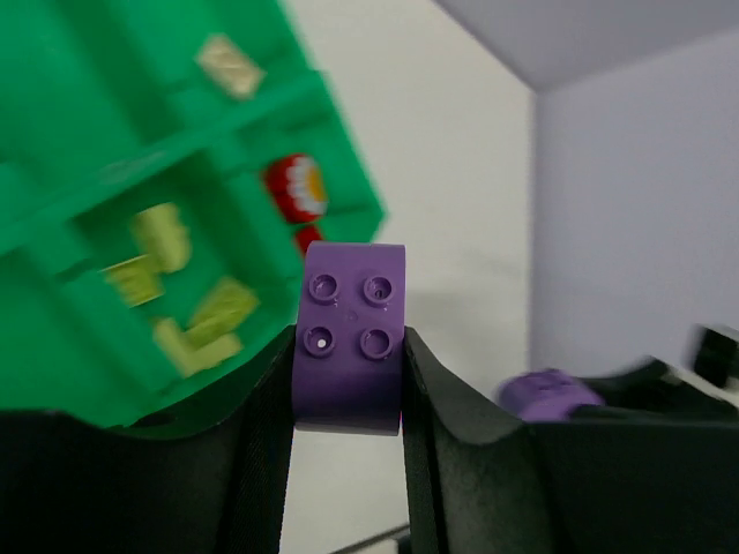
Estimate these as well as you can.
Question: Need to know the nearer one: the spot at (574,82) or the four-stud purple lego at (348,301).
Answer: four-stud purple lego at (348,301)

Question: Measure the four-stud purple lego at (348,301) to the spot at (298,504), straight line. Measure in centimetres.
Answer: 37.0

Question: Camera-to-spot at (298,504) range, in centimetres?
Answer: 43.3

